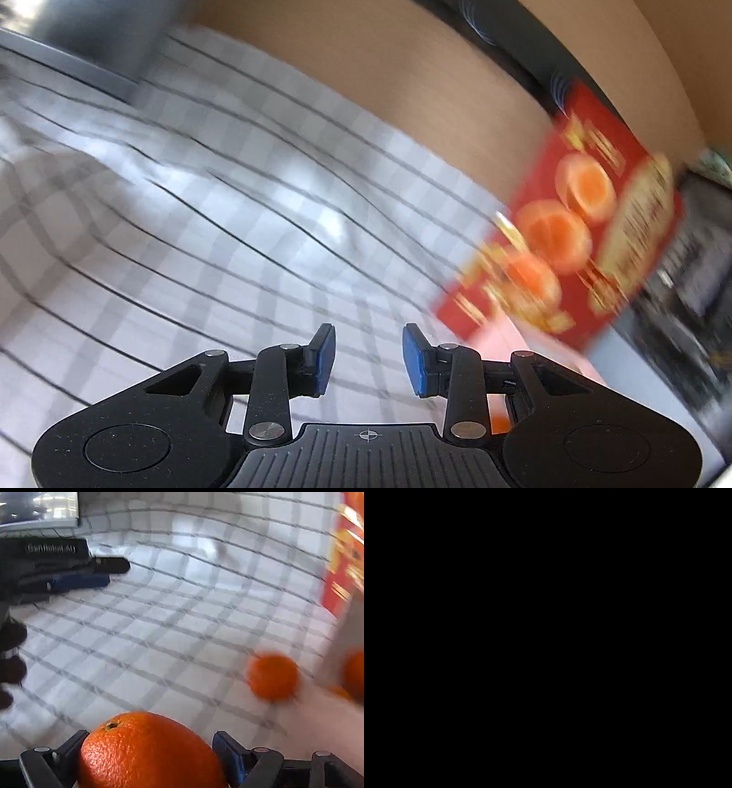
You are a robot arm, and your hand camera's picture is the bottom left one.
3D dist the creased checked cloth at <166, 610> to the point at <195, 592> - 6.0 centimetres.
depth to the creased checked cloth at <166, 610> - 35.0 centimetres.
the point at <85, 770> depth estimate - 9.4 centimetres.
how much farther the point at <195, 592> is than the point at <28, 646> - 9.2 centimetres.
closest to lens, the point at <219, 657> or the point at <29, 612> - The point at <219, 657>.
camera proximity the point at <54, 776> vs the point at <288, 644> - The point at <54, 776>.
